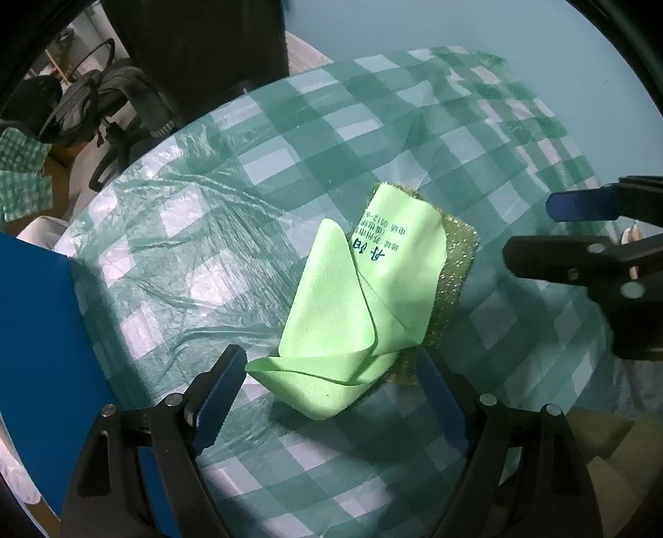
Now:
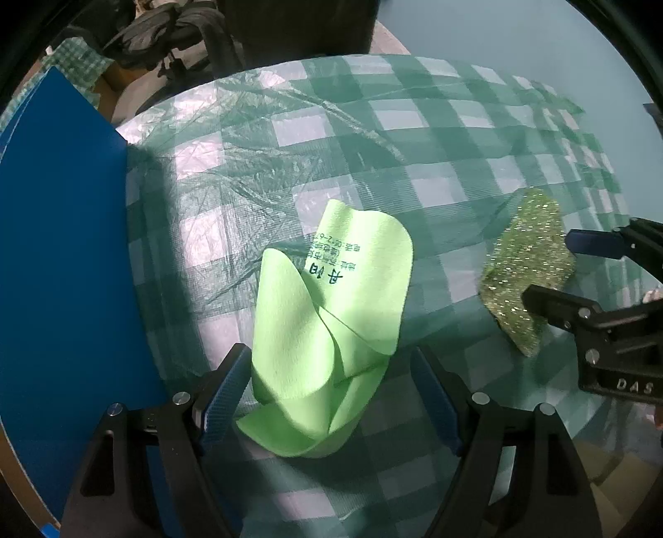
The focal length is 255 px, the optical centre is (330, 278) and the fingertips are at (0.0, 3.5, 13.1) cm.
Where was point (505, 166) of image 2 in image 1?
[399, 167]
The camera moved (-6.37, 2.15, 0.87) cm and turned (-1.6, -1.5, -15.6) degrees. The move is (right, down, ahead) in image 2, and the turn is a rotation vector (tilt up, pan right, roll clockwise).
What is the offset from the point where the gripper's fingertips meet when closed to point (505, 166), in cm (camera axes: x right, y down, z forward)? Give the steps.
Same point in image 1: (399, 167)
Lens distortion: too large to triangulate
Estimated depth ≈ 14.6 cm
Right of the camera ≈ 13.4 cm
Down from the camera ≈ -8.6 cm
Offset = (right, down, depth) − fingertips = (13.4, -8.6, 14.6) − (0.0, 3.5, 13.1) = (13.4, -12.1, 1.5) cm
Between the fingers? no
